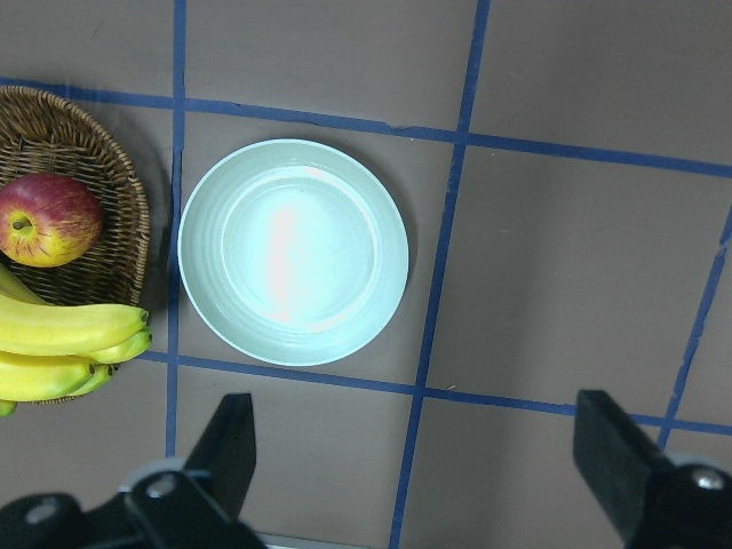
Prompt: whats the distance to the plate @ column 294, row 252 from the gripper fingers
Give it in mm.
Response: 327 millimetres

